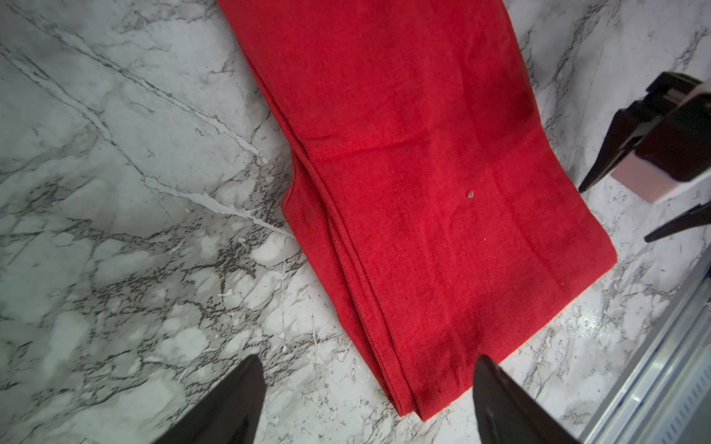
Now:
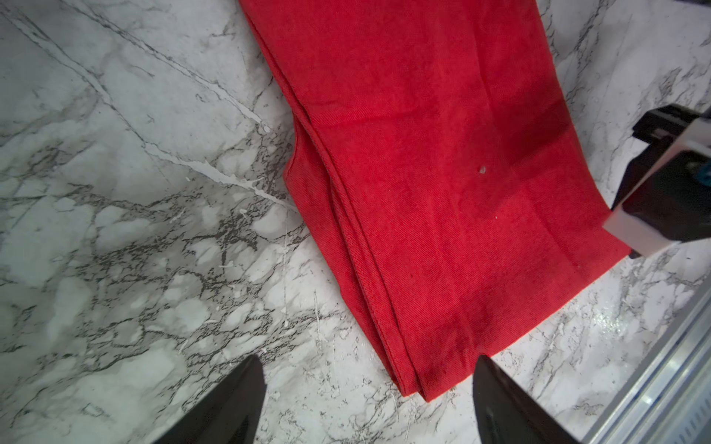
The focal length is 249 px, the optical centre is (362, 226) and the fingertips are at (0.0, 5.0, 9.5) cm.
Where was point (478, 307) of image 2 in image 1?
[469, 326]
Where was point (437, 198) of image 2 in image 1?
[429, 223]
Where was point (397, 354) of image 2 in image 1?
[393, 375]
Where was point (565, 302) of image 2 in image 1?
[550, 318]
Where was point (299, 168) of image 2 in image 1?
[297, 199]
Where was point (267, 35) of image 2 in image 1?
[266, 75]
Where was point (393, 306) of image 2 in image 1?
[389, 329]
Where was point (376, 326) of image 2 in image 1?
[372, 349]
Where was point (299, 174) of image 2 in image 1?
[296, 204]
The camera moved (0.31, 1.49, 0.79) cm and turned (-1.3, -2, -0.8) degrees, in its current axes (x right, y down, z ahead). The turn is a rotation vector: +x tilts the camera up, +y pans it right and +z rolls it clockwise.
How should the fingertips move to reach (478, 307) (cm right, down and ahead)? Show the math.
Same point in image 1: (469, 326)
Lens distortion: small, but non-square pixels can throw off triangulation
Depth by eye ≈ 21.4 cm
Right of the camera ≈ 9.9 cm
Down from the camera ≈ 6.5 cm
From the fingertips = (right, down, depth) - fingertips = (9.9, 6.5, 21.4) - (0.0, 5.0, 9.5) = (9.9, 1.5, 11.9) cm
Between the fingers? no
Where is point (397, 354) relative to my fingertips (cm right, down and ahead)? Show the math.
Same point in image 1: (393, 375)
Lens distortion: small, but non-square pixels can throw off triangulation
Depth by eye ≈ 19.4 cm
Right of the camera ≈ 2.7 cm
Down from the camera ≈ 9.4 cm
From the fingertips = (right, down, depth) - fingertips = (2.7, 9.4, 19.4) - (0.0, 5.0, 9.5) = (2.7, 4.4, 9.9) cm
Between the fingers? no
